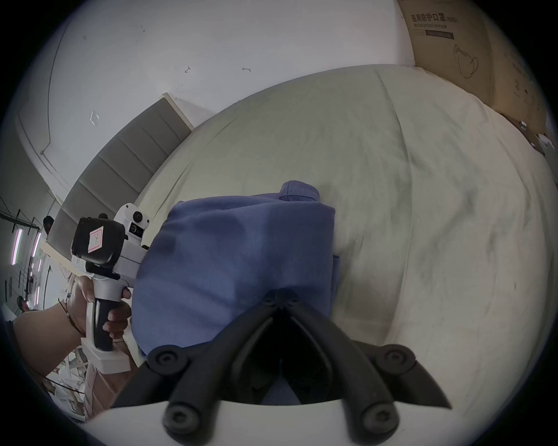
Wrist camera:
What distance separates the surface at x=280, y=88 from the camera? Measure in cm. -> 56.6 centimetres
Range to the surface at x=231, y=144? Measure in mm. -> 339 millimetres
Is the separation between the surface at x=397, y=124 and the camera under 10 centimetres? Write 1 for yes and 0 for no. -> 0
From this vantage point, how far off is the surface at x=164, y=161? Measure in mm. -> 772 millimetres
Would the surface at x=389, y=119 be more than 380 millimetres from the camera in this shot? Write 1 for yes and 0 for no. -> 0
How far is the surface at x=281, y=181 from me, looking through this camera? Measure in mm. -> 190 millimetres
